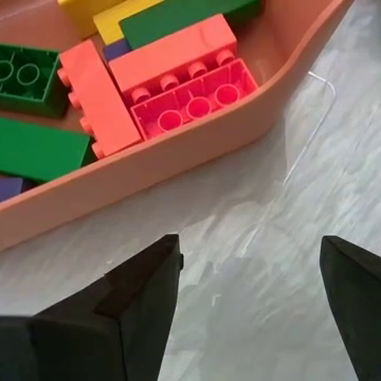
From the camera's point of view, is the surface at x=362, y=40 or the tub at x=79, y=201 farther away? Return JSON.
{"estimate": "surface at x=362, y=40"}
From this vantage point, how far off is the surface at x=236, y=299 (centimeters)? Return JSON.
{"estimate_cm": 17.3}
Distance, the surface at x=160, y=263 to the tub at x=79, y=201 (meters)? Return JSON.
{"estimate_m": 0.073}
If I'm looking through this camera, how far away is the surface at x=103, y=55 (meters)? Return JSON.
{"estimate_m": 0.191}
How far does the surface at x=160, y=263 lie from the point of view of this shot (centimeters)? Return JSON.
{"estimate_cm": 8.5}
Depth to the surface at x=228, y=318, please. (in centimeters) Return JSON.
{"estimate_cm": 17.1}
